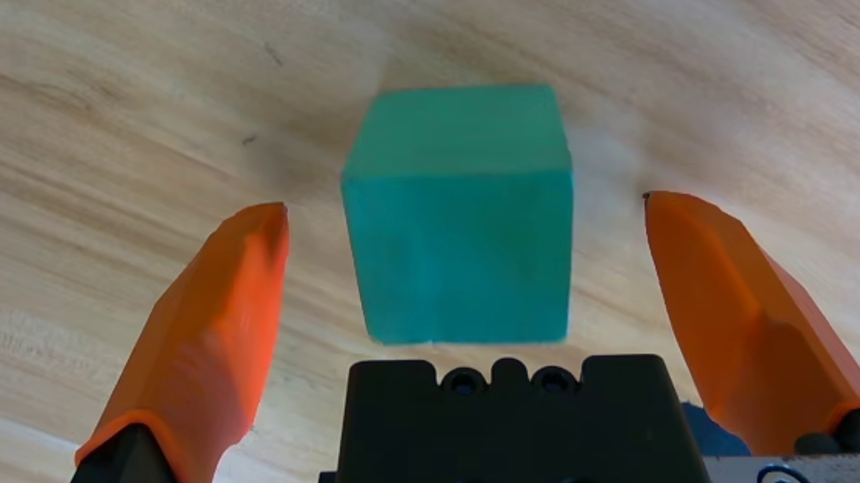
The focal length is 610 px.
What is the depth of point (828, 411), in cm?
8.2
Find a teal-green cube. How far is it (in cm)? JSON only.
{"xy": [457, 174], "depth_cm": 10.5}
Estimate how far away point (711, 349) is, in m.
0.11
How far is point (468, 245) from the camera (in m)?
0.11
